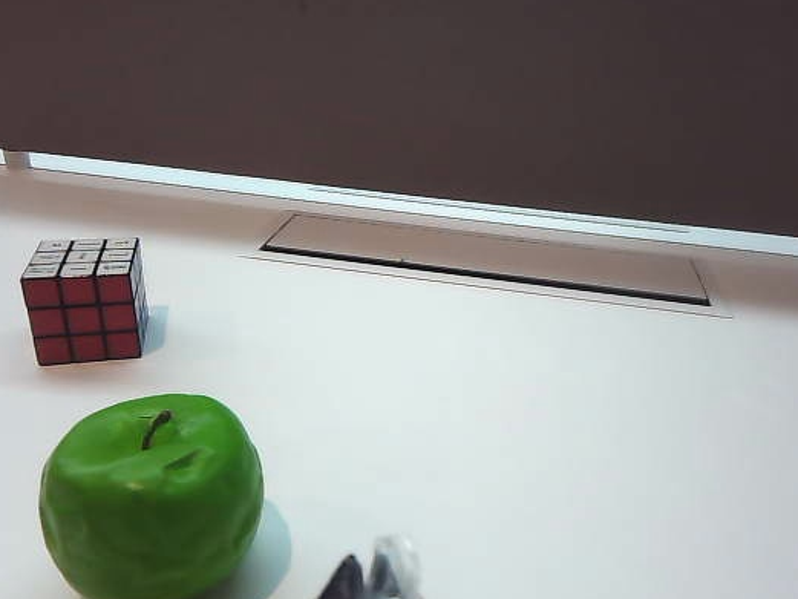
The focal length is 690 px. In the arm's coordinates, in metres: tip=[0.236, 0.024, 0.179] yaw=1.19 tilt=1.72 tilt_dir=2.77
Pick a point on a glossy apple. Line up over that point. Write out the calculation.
Glossy apple: at (152, 501)
Where the gripper would land: below the picture
Offset right in the picture ≈ -0.085 m
Offset up in the picture ≈ 0.117 m
Picture right, in the arm's axes = (cos(yaw), sin(yaw)) = (cos(1.19), sin(1.19)) = (0.372, 0.928)
Picture up, in the arm's axes = (-sin(yaw), cos(yaw)) = (-0.928, 0.372)
Move = offset right · picture right + offset up · picture up = -0.085 · (0.372, 0.928) + 0.117 · (-0.928, 0.372) = (-0.140, -0.035) m
Target = tip + move = (0.236, 0.024) + (-0.140, -0.035) = (0.096, -0.011) m
Length of the move = √((-0.140)² + (-0.035)²) = 0.144 m
Lined up before the move (within 0.02 m)? 0.144 ≥ 0.02, so no
